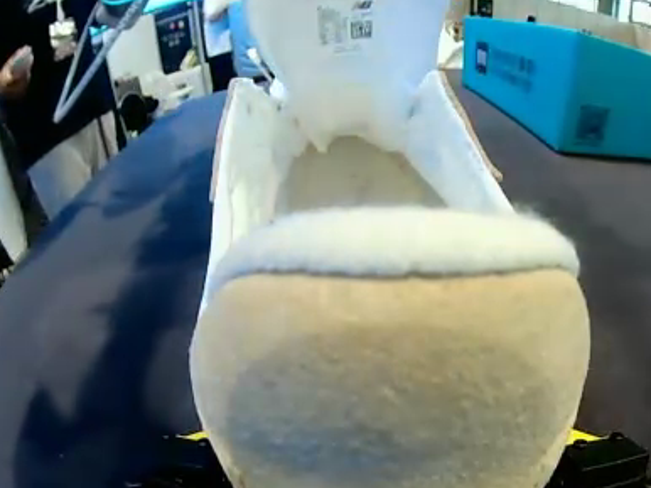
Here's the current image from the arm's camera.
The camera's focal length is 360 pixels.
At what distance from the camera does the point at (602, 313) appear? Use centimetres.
14.8

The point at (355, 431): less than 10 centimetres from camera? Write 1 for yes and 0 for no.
1

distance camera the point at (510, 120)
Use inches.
16.1

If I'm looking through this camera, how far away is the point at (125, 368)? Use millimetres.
173

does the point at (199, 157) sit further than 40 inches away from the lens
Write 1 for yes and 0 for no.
0

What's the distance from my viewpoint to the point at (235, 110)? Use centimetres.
10.6

